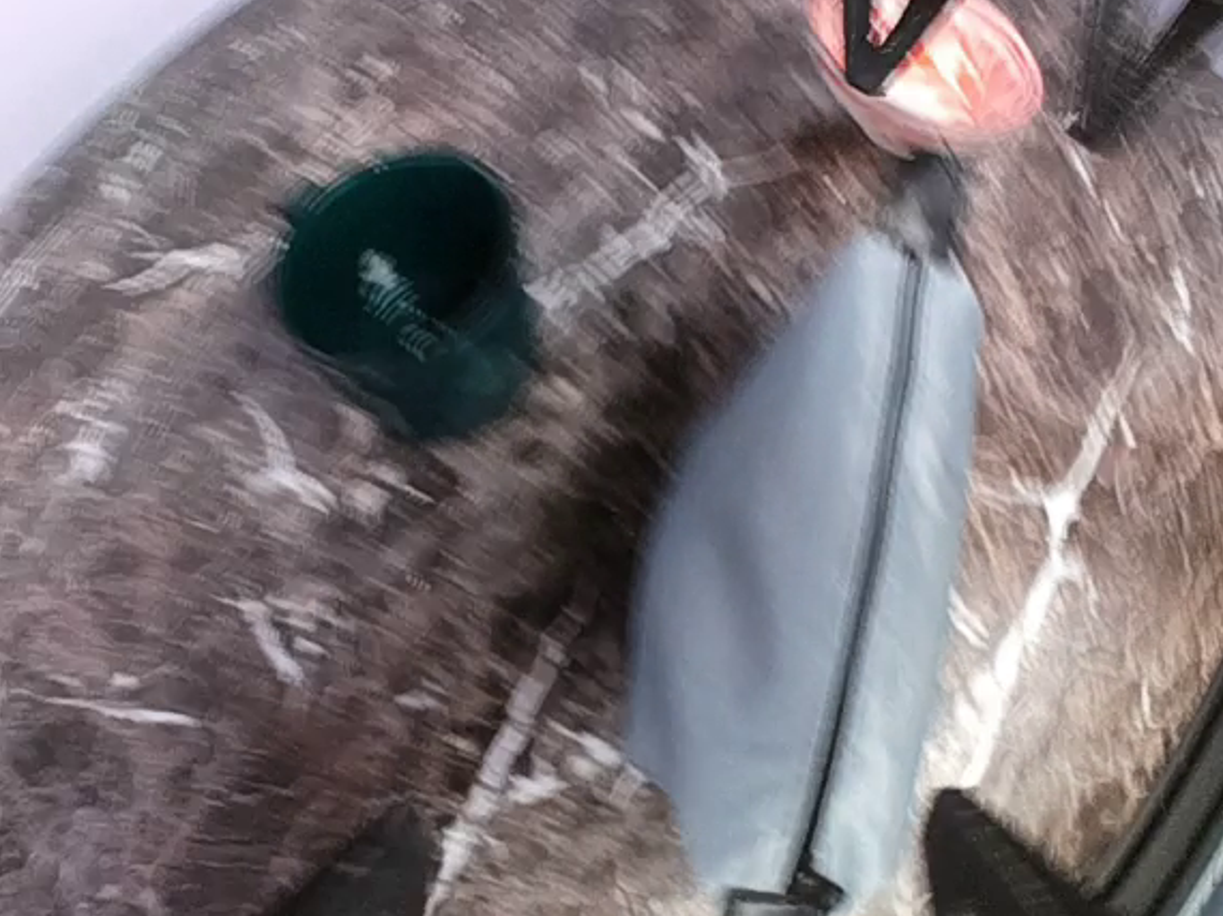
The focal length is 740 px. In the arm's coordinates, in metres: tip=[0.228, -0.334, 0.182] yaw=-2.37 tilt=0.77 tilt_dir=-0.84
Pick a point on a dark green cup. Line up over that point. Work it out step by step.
Dark green cup: pixel (395, 273)
Going straight down, the gripper lands at: (664, 780)
Gap right in the picture ≈ -0.106 m
Gap up in the picture ≈ 0.185 m
Picture right, in the arm's axes = (cos(yaw), sin(yaw)) = (cos(-2.37), sin(-2.37)) = (-0.717, -0.697)
Picture up, in the arm's axes = (-sin(yaw), cos(yaw)) = (0.697, -0.717)
Move = gap right × picture right + gap up × picture up = -0.106 × (-0.717, -0.697) + 0.185 × (0.697, -0.717) = (0.205, -0.059) m
Goal = tip + move = (0.228, -0.334) + (0.205, -0.059) = (0.433, -0.393) m
Distance to move = √(0.205² + (-0.059)²) = 0.213 m
Lined up to begin with (within 0.02 m)? 0.213 ≥ 0.02, so no
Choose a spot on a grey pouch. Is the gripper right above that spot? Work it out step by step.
Grey pouch: pixel (805, 537)
Going straight down, the gripper lands at: (664, 780)
Gap right in the picture ≈ 0.036 m
Gap up in the picture ≈ 0.061 m
Picture right, in the arm's axes = (cos(yaw), sin(yaw)) = (cos(-2.37), sin(-2.37)) = (-0.717, -0.697)
Picture up, in the arm's axes = (-sin(yaw), cos(yaw)) = (0.697, -0.717)
Move = gap right × picture right + gap up × picture up = 0.036 × (-0.717, -0.697) + 0.061 × (0.697, -0.717) = (0.017, -0.069) m
Goal = tip + move = (0.228, -0.334) + (0.017, -0.069) = (0.245, -0.403) m
Distance to move = √(0.017² + (-0.069)²) = 0.071 m
Lined up (within 0.02 m)? 0.071 ≥ 0.02, so no
